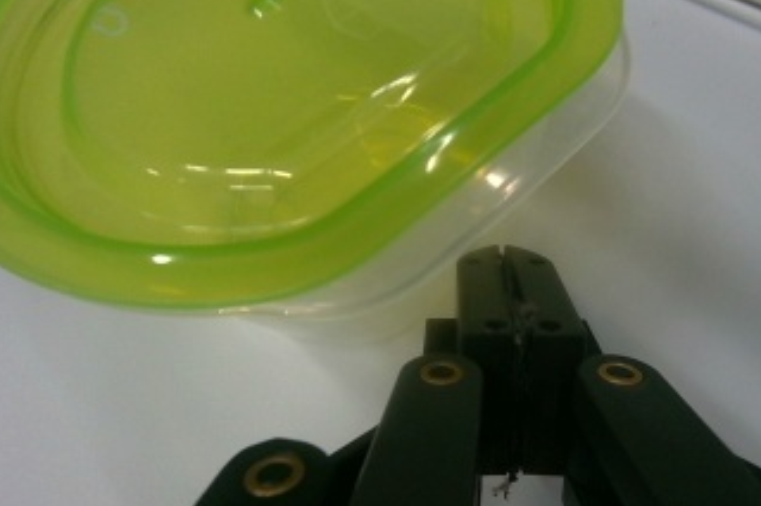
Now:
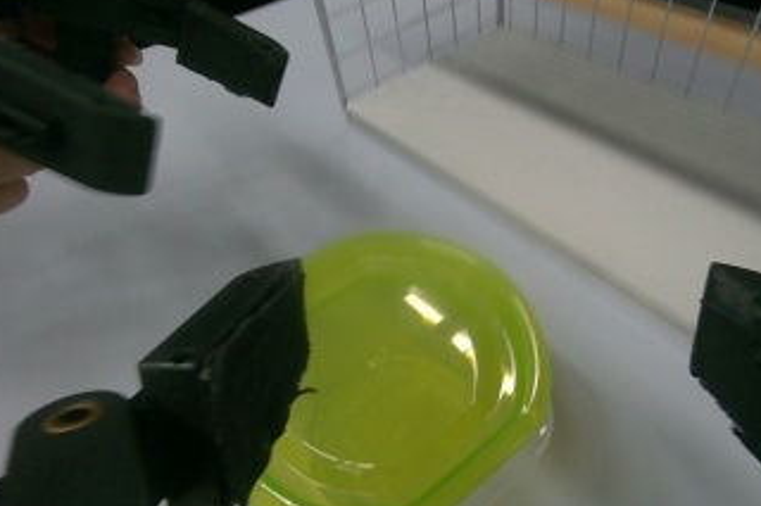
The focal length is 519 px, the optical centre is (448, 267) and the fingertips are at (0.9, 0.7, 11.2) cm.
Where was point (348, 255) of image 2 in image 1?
out of view
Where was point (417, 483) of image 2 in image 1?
[341, 192]
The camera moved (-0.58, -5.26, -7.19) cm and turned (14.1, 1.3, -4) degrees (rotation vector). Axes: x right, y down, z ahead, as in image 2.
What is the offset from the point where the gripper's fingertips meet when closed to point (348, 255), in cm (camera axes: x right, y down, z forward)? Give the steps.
Match in image 1: out of view, so can't triangulate
Depth by eye ≈ 19.0 cm
Right of the camera = (x - centre x) * depth / focal length = (348 - 448) * 19.0 / 519 = -3.7 cm
Down from the camera = (y - centre y) * depth / focal length = (255 - 267) * 19.0 / 519 = -0.4 cm
From the fingertips = (right, down, depth) - fingertips = (-3.7, -0.4, 19.0) - (0.9, 0.7, 11.2) = (-4.6, -1.1, 7.8) cm
Between the fingers? no
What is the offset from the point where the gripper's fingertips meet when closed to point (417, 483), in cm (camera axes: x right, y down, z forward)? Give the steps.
Match in image 1: (341, 192)
Lens distortion: small
With the camera's turn undone = (341, 192) rotated by (-14.1, -1.3, 4) degrees = (330, 313)
Disparity in y = 313 - 483 = -170 px
Pixels from centre = 313 - 267 = 46 px
Depth = (focal length * move down - pixels from centre * move ahead) / disparity = (519 * (-5.26) - 46 * (-7.19)) / (-170) = (-2729.94 - (-330.74)) / (-170) = -2399.2 / (-170) = 14.1 cm
Right of the camera = (x - centre x) * depth / focal length = (417 - 448) * 14.1 / 519 = -0.8 cm
Down from the camera = (y - centre y) * depth / focal length = (483 - 267) * 14.1 / 519 = 5.9 cm
From the fingertips = (right, down, depth) - fingertips = (-0.8, 5.9, 14.1) - (0.9, 0.7, 11.2) = (-1.7, 5.2, 2.9) cm
Between the fingers? no
